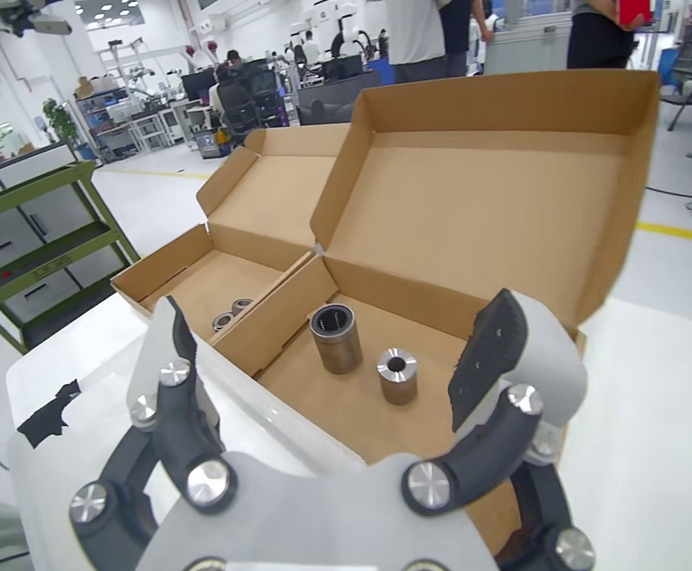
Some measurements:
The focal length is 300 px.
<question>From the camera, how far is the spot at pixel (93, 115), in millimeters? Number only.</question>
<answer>4473</answer>
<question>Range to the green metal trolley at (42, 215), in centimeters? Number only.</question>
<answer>130.4</answer>
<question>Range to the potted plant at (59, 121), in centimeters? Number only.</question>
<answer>423.7</answer>
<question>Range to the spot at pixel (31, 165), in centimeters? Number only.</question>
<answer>123.3</answer>
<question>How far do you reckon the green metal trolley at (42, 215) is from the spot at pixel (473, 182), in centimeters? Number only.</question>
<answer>193.1</answer>
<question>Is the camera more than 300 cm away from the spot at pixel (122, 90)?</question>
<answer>Yes.</answer>
